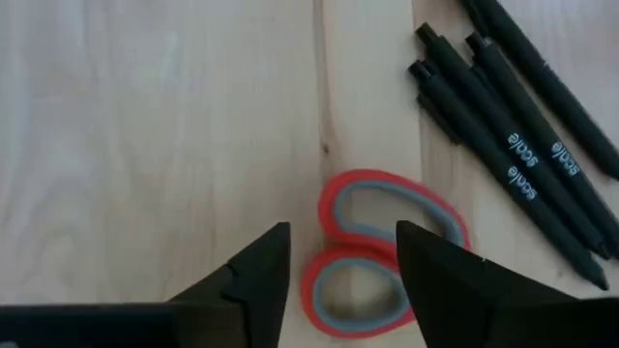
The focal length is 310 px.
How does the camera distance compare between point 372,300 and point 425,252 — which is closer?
point 425,252

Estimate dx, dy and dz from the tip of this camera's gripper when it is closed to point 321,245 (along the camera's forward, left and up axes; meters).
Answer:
(0.037, 0.006, -0.013)

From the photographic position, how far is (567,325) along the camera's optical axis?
42 mm

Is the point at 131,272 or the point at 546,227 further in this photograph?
the point at 546,227

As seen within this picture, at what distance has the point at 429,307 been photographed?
8.1 cm

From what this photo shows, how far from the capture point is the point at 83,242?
0.426 feet

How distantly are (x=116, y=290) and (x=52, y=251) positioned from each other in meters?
0.030

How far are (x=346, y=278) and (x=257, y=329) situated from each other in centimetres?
8.8

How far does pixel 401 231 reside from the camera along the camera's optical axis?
3.89 inches

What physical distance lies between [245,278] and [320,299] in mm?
83

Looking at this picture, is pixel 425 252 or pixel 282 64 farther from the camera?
pixel 282 64

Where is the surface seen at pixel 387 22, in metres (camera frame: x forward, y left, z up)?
(0.153, -0.037, 0.076)

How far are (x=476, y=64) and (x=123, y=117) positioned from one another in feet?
0.554

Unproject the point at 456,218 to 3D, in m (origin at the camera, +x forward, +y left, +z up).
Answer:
(0.150, -0.069, -0.020)

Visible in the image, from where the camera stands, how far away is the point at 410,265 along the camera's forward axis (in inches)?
3.61

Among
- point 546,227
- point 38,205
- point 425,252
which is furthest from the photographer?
point 546,227

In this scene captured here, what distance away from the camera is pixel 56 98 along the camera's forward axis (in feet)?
0.423

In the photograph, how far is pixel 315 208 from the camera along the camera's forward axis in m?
0.146

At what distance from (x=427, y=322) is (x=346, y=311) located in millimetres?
71

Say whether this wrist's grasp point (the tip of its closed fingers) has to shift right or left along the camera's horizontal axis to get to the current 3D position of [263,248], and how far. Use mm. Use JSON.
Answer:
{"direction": "left", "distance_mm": 23}

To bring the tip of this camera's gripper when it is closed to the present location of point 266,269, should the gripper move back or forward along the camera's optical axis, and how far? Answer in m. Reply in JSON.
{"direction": "back", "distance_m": 0.037}

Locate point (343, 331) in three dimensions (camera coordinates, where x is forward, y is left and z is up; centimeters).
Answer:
(14.2, -1.5, -7.0)

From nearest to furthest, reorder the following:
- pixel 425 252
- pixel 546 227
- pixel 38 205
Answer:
pixel 425 252, pixel 38 205, pixel 546 227

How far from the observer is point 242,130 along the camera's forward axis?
0.141 meters

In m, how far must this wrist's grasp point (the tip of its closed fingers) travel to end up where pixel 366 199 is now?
0.045

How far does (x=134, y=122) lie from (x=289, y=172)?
0.231ft

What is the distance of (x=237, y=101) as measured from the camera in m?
0.141
